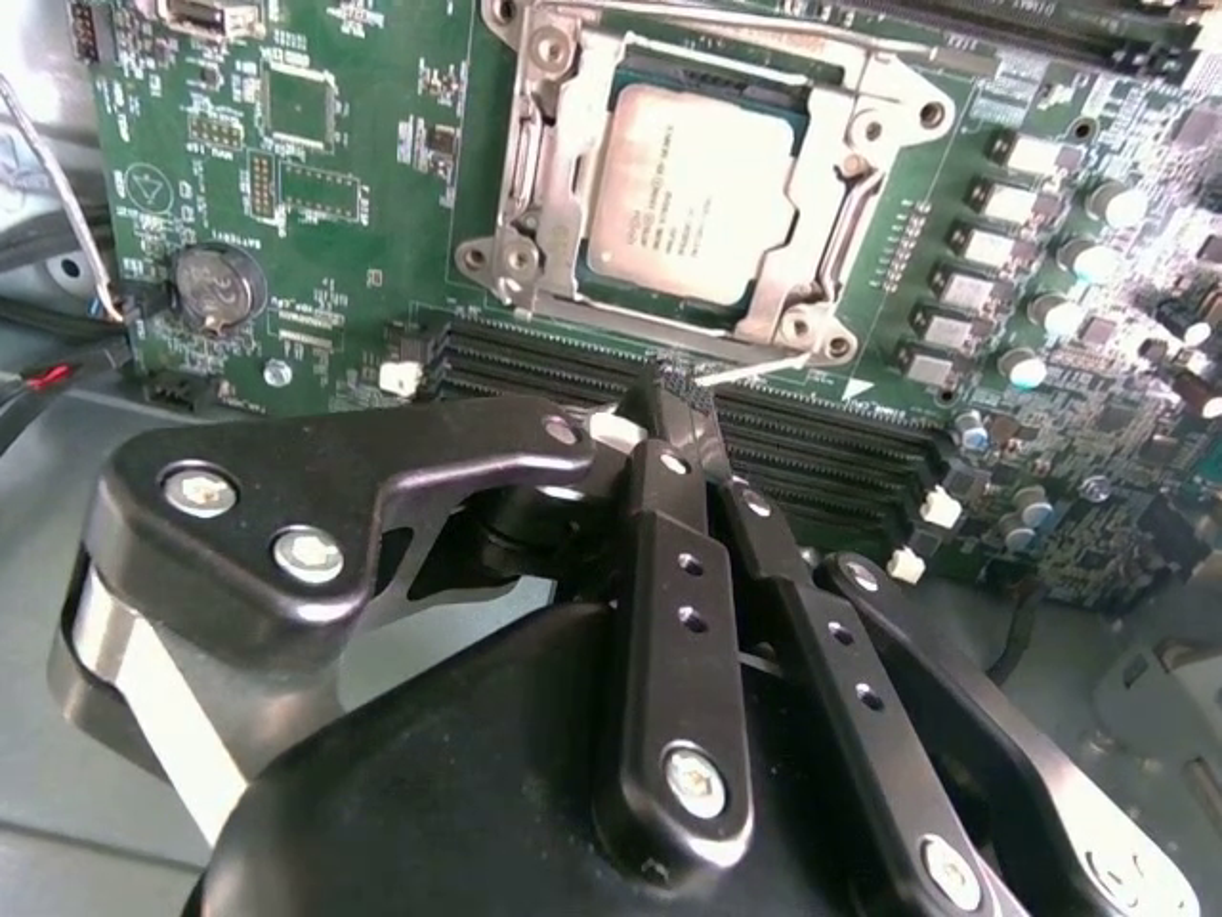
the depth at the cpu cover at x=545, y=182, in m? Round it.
roughly 0.17 metres
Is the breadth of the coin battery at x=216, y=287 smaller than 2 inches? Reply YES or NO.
YES
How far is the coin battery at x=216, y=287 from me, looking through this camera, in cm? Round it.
roughly 20 centimetres
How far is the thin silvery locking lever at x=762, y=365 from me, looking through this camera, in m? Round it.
roughly 0.19 metres
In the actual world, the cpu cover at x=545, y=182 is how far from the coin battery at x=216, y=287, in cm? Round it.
roughly 9 centimetres
